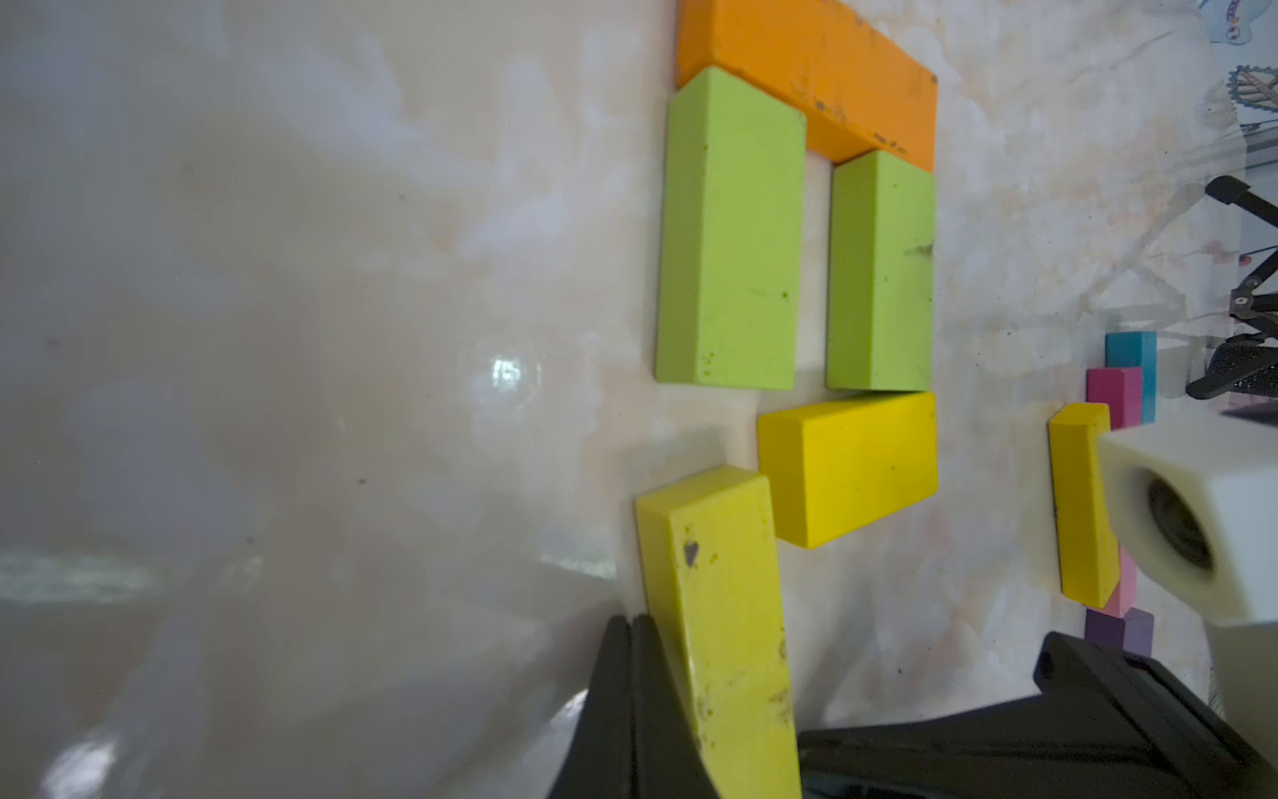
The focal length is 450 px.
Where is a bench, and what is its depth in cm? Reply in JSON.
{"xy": [276, 347], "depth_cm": 6.7}
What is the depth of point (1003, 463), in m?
0.194
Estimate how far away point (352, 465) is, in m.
0.072
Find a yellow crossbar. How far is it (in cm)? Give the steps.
Position in the image: (850, 469)
Endpoints: (840, 400), (864, 525)
Size in the image = √((864 - 840)² + (525 - 400)²) = 127 px
Real size ≈ 3.2 cm
Distance from the camera = focal length × real size / size in the image = 450 × 3.2 / 127 = 11.3 cm
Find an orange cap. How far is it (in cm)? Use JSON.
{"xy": [810, 75], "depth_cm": 10.4}
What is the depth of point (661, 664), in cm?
7.9
